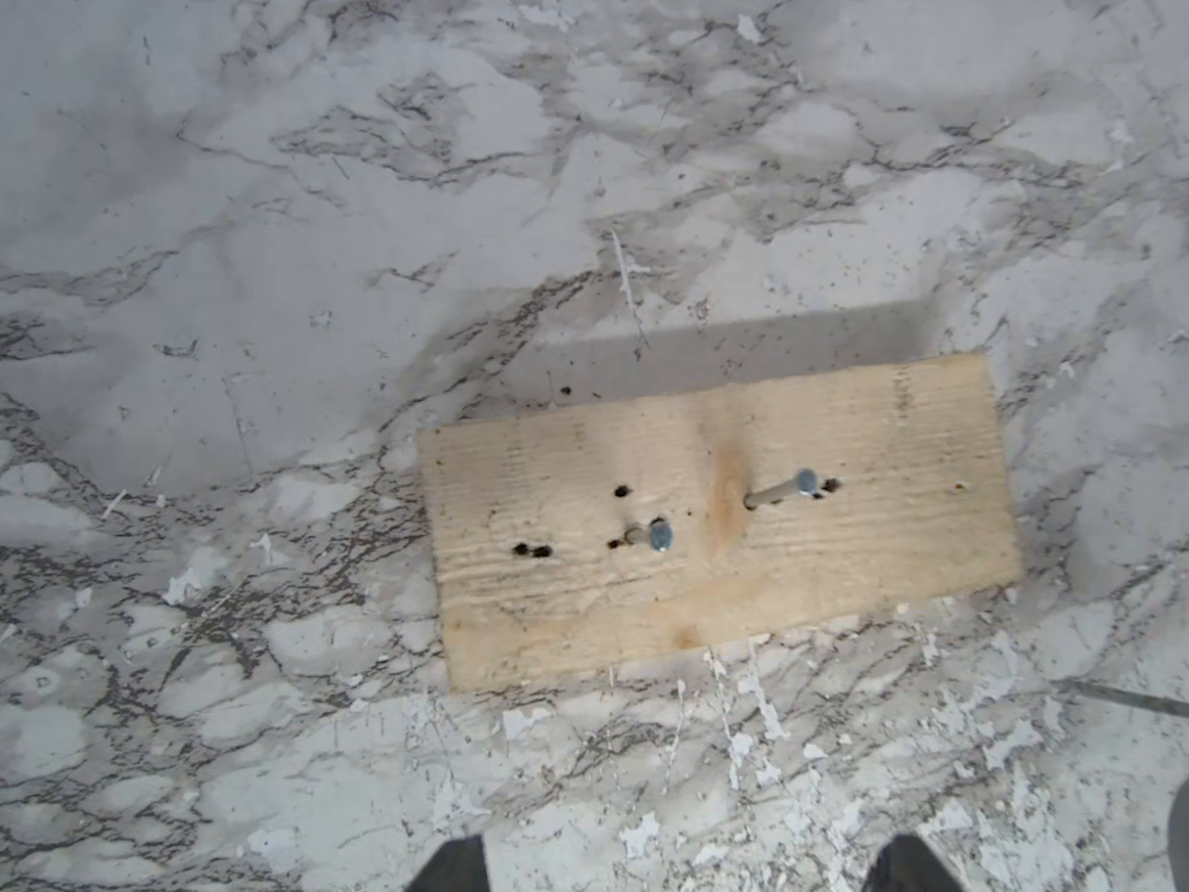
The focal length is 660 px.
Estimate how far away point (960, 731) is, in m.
0.27
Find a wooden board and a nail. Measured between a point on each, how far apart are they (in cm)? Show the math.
Wooden board: at (897, 429), depth ≈ 23.1 cm
Nail: at (799, 483), depth ≈ 22.2 cm
Gap across the image ≈ 4.0 cm
Depth gap = 23.1 − 22.2 = 0.9 cm
Distance = √(gap across the image² + depth gap²) = √(4.0² + 0.9²) = 4.1 cm
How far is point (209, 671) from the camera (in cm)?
22.7
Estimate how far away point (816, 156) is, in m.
0.28
